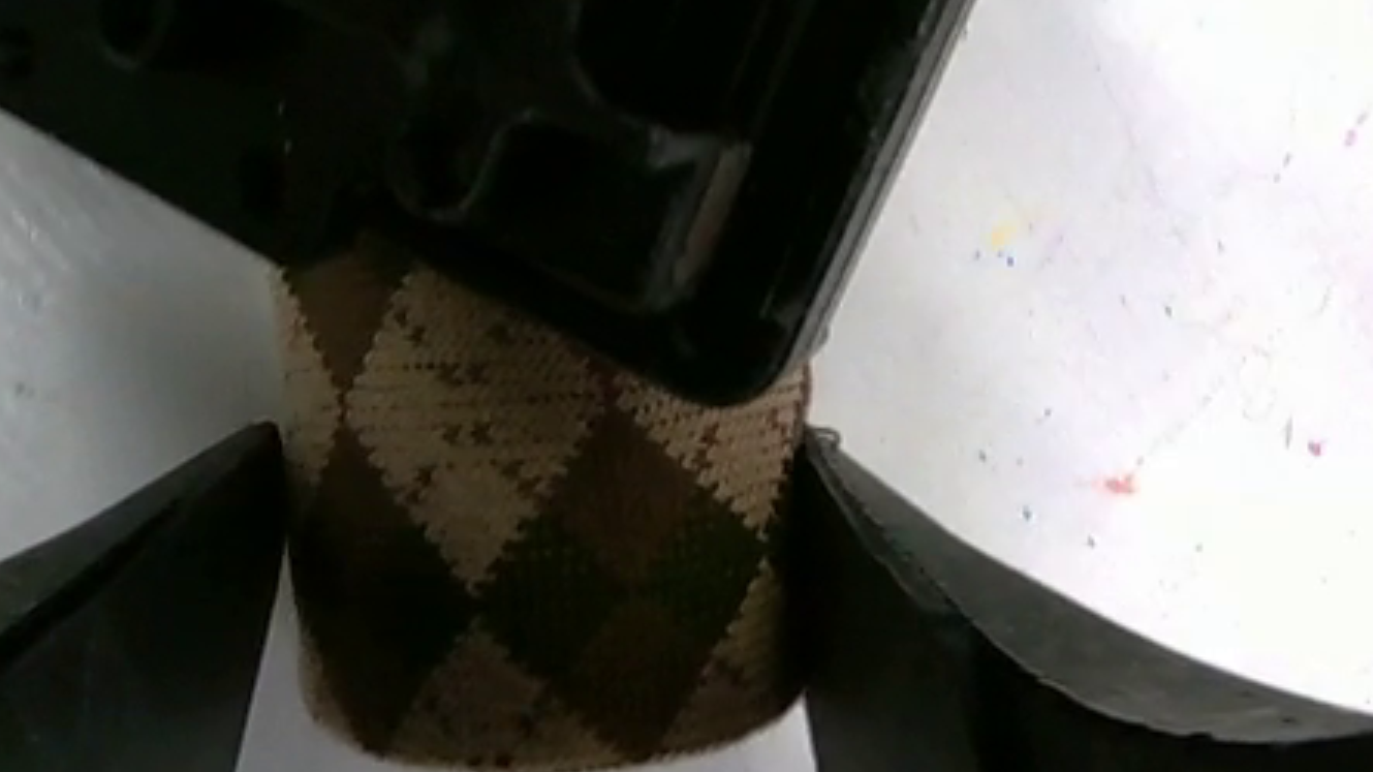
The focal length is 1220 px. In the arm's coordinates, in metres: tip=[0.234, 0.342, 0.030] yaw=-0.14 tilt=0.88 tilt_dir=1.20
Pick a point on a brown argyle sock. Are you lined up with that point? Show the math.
Brown argyle sock: at (540, 541)
Where the gripper would land if lowered straight down: (527, 452)
Offset right in the image ≈ -0.006 m
Offset up in the image ≈ -0.004 m
Image right, in the arm's axes = (cos(yaw), sin(yaw)) = (cos(-0.14), sin(-0.14)) = (0.990, -0.140)
Image up, in the arm's axes = (-sin(yaw), cos(yaw)) = (0.140, 0.990)
Move = offset right * image right + offset up * image up = -0.006 * (0.990, -0.140) + (-0.004) * (0.140, 0.990) = (-0.006, -0.003) m
Target = tip + move = (0.234, 0.342) + (-0.006, -0.003) = (0.228, 0.339) m
Distance to move = sqrt((-0.006)^2 + (-0.003)^2) = 0.007 m
Lined up (within 0.02 m)? 0.007 < 0.02, so yes
